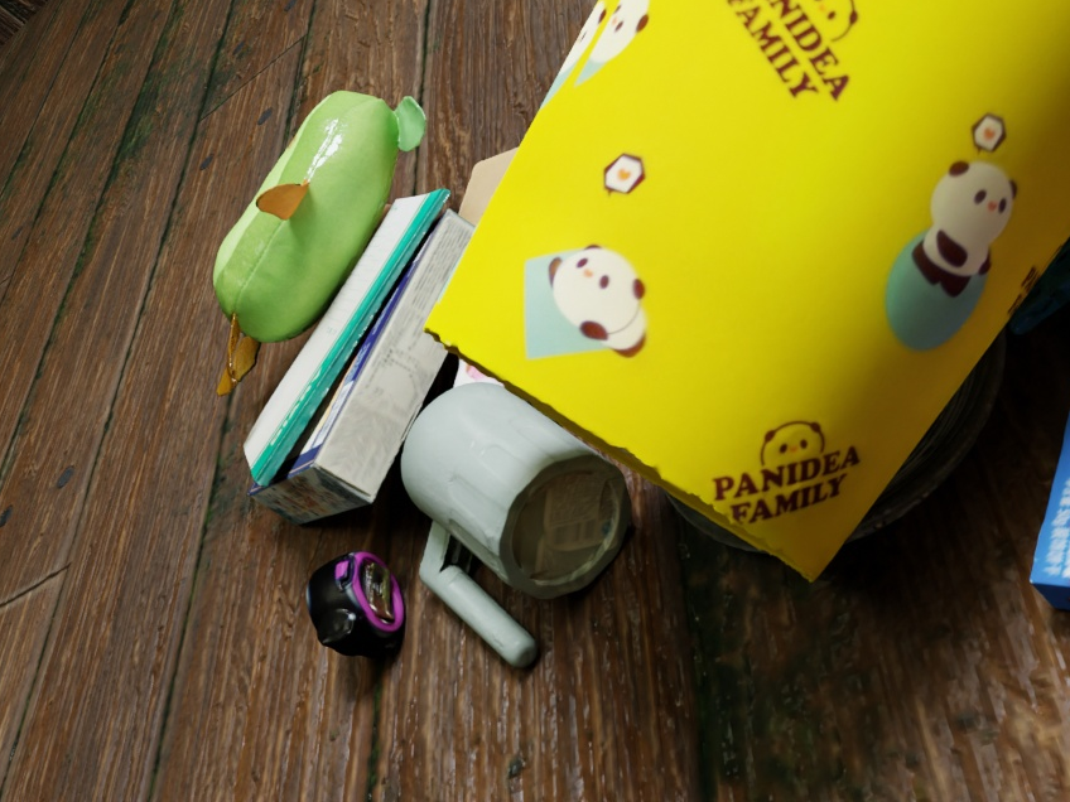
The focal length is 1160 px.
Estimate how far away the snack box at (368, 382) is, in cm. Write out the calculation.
Opposite edges: (472, 227), (273, 512)
Actual span ≈ 22.4 cm
Span in the image = √((472 − 273)² + (512 − 227)²) = 348 px
Depth = focal length × actual span ÷ span in the image = 1160 × 22.4 ÷ 348 = 74.7 cm
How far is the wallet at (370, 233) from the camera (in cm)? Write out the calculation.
Opposite edges: (390, 196), (332, 294)
Actual span ≈ 9.0 cm
Span in the image = √((390 − 332)² + (294 − 196)²) = 114 px
Depth = focal length × actual span ÷ span in the image = 1160 × 9.0 ÷ 114 = 91.6 cm
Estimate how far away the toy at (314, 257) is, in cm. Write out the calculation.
Opposite edges: (412, 98), (217, 393)
Actual span ≈ 25.6 cm
Span in the image = √((412 − 217)² + (393 − 98)²) = 354 px
Depth = focal length × actual span ÷ span in the image = 1160 × 25.6 ÷ 354 = 83.9 cm
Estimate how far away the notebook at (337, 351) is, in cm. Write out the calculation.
Opposite edges: (432, 191), (251, 478)
Actual span ≈ 22.1 cm
Span in the image = √((432 − 251)² + (478 − 191)²) = 339 px
Depth = focal length × actual span ÷ span in the image = 1160 × 22.1 ÷ 339 = 75.6 cm
